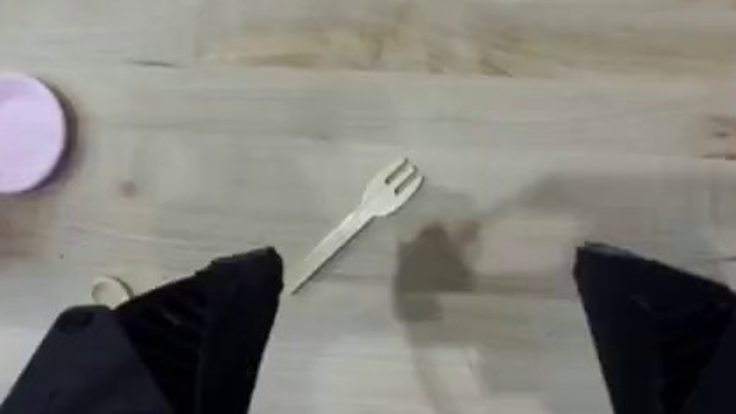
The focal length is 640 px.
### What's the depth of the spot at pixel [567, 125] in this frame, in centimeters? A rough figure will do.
39 centimeters

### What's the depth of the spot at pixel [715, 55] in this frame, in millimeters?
373 millimeters

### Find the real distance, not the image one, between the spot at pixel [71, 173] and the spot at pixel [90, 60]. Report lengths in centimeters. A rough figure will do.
8 centimeters

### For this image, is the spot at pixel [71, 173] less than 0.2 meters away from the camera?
no

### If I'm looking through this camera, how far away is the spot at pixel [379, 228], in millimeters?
408 millimeters

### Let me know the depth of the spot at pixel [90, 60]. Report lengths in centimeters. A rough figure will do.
45 centimeters

